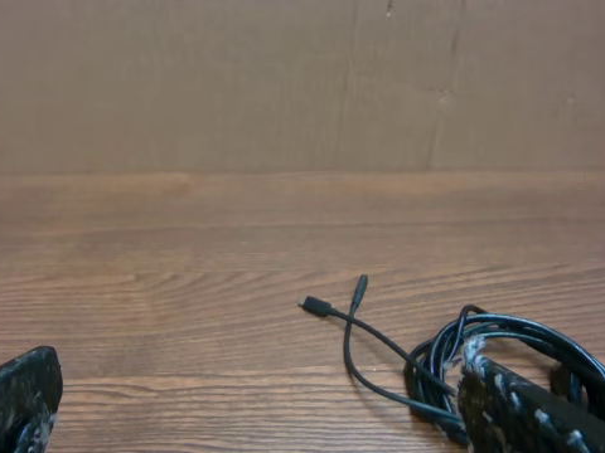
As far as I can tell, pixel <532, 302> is 390 millimeters from the camera.
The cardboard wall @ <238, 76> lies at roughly 543 millimeters from the camera.
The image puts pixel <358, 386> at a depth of 293 millimeters.
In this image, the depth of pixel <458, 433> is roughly 263 millimeters.
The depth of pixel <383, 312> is 362 millimeters.
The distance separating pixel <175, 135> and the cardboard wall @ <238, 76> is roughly 121 millimeters.
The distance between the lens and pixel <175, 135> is 568 millimeters.
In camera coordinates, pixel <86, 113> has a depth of 532 millimeters.
